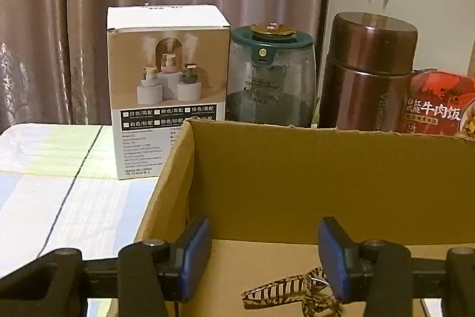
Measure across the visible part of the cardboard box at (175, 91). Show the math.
True size ≈ 12.8 cm
Endpoints: (110, 92), (226, 91)
Size in pixels = √((226 − 110)² + (92 − 91)²) = 116 px
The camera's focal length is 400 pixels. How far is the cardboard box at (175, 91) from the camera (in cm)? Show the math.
Distance = focal length × true size / size in pixels = 400 × 12.8 / 116 = 44.1 cm
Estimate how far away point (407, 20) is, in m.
0.836
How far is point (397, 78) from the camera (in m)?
0.478
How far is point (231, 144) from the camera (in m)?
0.336
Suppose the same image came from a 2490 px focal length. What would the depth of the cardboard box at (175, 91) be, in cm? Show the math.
Distance = focal length × true size / size in pixels = 2490 × 12.8 / 116 = 274.8 cm
